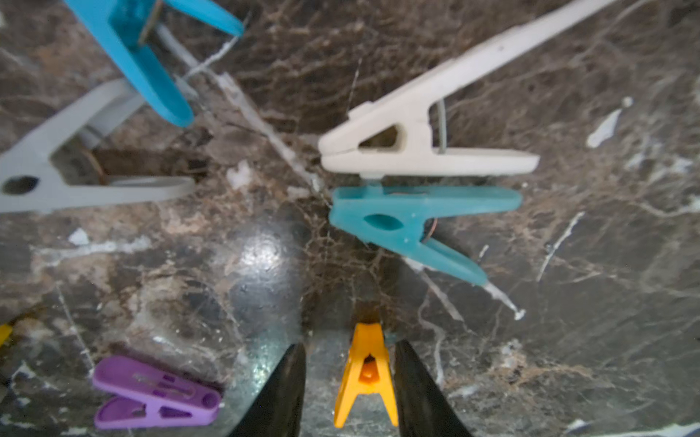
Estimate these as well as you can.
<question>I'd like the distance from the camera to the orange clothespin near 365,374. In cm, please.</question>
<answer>Depth: 9.5 centimeters.</answer>
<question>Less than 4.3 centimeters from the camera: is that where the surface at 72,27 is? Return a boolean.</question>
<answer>False</answer>
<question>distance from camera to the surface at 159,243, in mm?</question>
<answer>Roughly 86 millimeters.</answer>
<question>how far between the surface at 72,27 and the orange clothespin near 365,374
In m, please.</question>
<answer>The distance is about 0.134 meters.</answer>
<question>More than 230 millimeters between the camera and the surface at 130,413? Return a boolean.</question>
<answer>False</answer>
